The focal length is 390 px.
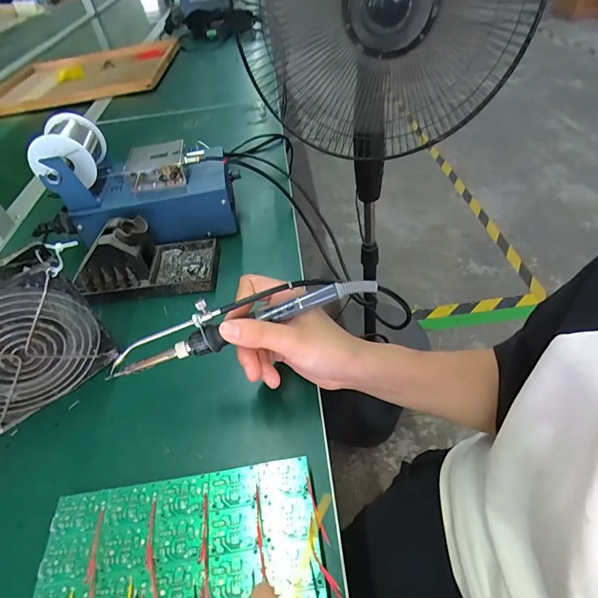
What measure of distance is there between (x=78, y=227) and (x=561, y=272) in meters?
1.57

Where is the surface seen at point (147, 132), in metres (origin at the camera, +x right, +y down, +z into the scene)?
(-0.329, -0.361, 0.841)

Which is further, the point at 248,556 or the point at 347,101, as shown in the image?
the point at 347,101

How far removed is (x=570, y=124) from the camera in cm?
211.2

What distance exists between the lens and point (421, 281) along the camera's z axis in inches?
58.58

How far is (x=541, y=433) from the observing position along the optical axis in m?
0.27

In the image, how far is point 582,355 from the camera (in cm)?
23.5

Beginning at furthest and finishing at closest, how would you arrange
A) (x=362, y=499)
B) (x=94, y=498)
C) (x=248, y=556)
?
(x=362, y=499) → (x=94, y=498) → (x=248, y=556)

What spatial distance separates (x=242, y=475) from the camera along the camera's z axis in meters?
0.27

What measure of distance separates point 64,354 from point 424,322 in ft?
3.85

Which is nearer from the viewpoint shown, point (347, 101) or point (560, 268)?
point (347, 101)

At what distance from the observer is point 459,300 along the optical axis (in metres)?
1.37

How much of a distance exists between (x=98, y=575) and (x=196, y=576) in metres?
0.06

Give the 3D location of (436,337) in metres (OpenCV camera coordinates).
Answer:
(0.466, 0.131, 1.315)

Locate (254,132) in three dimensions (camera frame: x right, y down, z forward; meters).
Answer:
(-0.093, -0.345, 0.803)

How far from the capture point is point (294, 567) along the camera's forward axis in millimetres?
232

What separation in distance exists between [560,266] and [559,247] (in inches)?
4.17

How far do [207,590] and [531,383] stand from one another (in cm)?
25.3

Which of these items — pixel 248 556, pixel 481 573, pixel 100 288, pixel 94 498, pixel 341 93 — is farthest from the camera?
pixel 341 93

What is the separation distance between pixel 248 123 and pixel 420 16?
395mm

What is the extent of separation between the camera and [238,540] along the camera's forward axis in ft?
0.80

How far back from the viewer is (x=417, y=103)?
612mm

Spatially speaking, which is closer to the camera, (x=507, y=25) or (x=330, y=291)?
(x=330, y=291)
